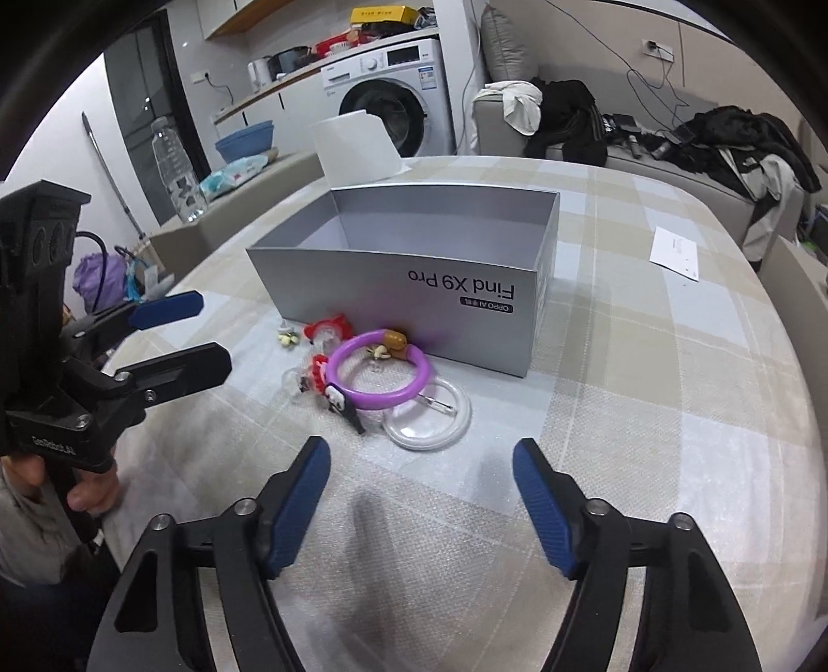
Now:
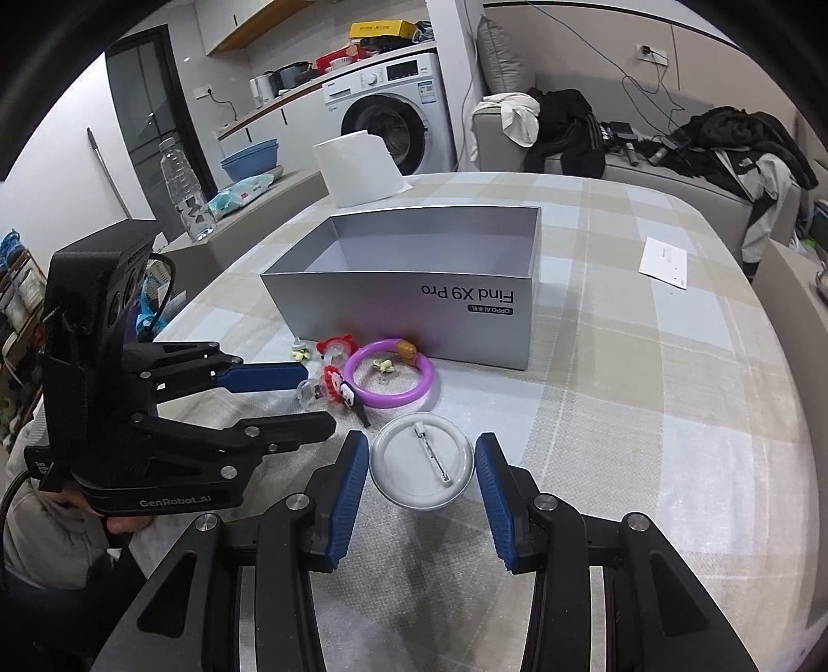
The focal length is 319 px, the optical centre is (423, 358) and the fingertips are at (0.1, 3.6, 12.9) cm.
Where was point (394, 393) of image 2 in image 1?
[388, 385]
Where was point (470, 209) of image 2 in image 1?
[476, 188]
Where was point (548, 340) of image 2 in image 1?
[559, 329]
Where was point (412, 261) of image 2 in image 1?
[415, 243]
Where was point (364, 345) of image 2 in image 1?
[354, 336]
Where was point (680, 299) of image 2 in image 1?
[693, 290]
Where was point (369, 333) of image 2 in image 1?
[363, 317]
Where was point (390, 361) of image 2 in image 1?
[385, 349]
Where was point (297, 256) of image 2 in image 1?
[288, 231]
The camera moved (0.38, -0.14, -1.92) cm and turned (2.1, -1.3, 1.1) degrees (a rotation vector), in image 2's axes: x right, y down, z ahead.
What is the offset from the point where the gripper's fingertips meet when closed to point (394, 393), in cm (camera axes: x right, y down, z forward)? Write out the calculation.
In image 1: (388, 385)
Lens distortion: small
Corrected for the turn = (388, 385) rotated by (-2.1, 1.3, -1.1) degrees = (396, 397)
Parallax in y = 397 − 393 = 4 px, too small to triangulate
Depth ≈ 18.9 cm
Right of the camera = (x − centre x) × depth ÷ focal length = (394 − 423) × 18.9 ÷ 319 = -1.7 cm
Down from the camera = (y − centre y) × depth ÷ focal length = (393 − 358) × 18.9 ÷ 319 = 2.1 cm
From the fingertips = (right, down, depth) − fingertips = (-1.7, 2.1, 18.9) − (0.1, 3.6, 12.9) = (-1.8, -1.5, 6.0) cm
If I closed now, would that point be between the fingertips? no
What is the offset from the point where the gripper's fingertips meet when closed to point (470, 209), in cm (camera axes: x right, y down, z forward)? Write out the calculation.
In image 1: (476, 188)
Lens distortion: too large to triangulate
Depth ≈ 20.6 cm
Right of the camera ≈ 3.3 cm
Down from the camera ≈ -10.6 cm
From the fingertips = (right, down, depth) − fingertips = (3.3, -10.6, 20.6) − (0.1, 3.6, 12.9) = (3.2, -14.2, 7.7) cm
If I closed now, would that point be between the fingertips? no
